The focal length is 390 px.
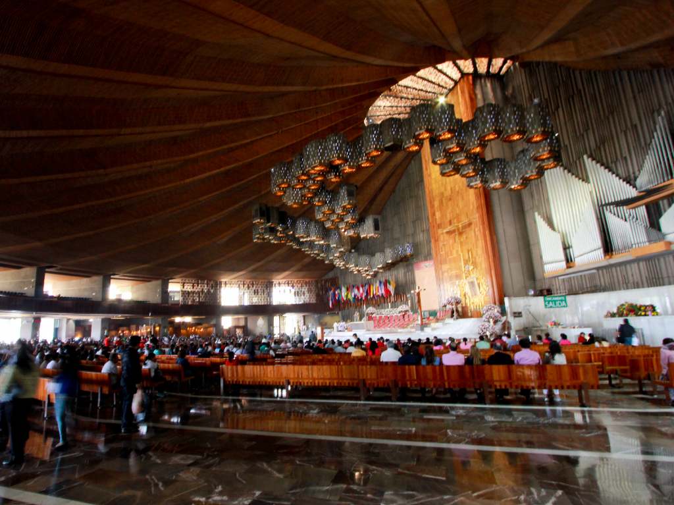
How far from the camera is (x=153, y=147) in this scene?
11.7 m

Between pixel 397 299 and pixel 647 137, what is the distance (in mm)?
15981

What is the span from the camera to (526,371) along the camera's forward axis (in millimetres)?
5809

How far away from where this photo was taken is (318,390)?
27.2 feet

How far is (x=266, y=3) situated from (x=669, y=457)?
8178 millimetres

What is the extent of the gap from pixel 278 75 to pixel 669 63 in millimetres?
9598

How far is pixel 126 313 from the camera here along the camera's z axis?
81.3 feet

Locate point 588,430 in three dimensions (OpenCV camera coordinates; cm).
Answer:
(279, 197, 434)

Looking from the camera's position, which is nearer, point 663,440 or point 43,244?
point 663,440

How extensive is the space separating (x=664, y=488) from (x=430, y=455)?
174 cm

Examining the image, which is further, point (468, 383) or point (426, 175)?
point (426, 175)

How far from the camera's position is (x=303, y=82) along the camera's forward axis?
32.8 ft

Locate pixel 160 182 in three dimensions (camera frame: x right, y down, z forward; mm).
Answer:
(-6190, -2444, 13680)

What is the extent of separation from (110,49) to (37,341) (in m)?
20.3

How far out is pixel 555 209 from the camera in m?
13.2

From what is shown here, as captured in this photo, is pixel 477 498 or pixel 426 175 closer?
pixel 477 498

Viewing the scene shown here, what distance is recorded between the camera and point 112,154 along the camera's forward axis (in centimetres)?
1143

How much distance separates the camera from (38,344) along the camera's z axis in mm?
20234

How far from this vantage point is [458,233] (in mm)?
17703

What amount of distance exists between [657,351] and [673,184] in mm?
4126

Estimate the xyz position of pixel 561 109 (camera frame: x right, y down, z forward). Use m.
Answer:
(7.86, -4.99, 13.66)

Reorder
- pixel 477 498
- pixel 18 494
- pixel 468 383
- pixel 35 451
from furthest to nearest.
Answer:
pixel 468 383 > pixel 35 451 > pixel 18 494 > pixel 477 498

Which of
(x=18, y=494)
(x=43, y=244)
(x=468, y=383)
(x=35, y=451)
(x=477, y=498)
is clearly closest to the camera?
(x=477, y=498)
